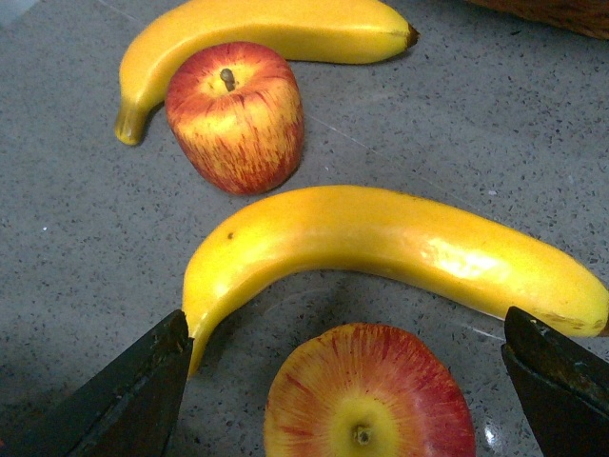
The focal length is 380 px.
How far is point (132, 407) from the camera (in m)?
0.069
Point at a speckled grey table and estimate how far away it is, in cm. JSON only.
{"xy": [75, 239], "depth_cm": 22.8}
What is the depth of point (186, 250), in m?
0.214
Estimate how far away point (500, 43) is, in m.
0.239
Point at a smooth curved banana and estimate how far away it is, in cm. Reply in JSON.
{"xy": [381, 243], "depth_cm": 16.3}
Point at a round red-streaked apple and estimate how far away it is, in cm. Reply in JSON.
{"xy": [369, 400], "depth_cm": 11.4}
